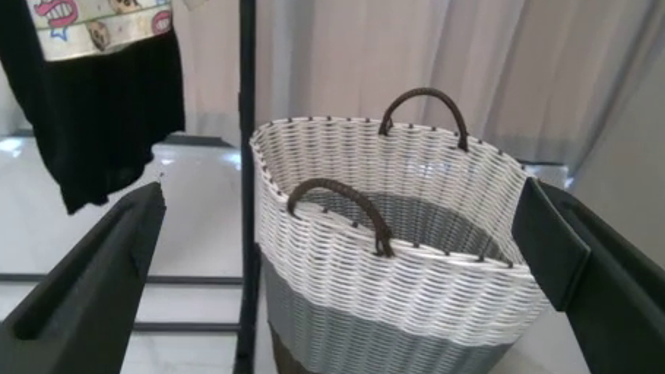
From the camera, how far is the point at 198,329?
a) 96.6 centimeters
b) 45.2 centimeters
a) 96.6 centimeters
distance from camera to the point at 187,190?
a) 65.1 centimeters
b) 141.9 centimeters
b) 141.9 centimeters
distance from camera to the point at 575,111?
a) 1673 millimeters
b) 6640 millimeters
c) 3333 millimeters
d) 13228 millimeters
a) 1673 millimeters
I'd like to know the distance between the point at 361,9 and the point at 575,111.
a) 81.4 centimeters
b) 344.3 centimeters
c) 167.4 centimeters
a) 81.4 centimeters
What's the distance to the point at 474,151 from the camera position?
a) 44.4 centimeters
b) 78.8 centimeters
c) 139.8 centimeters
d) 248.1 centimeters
b) 78.8 centimeters
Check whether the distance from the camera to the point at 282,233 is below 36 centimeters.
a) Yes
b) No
b) No
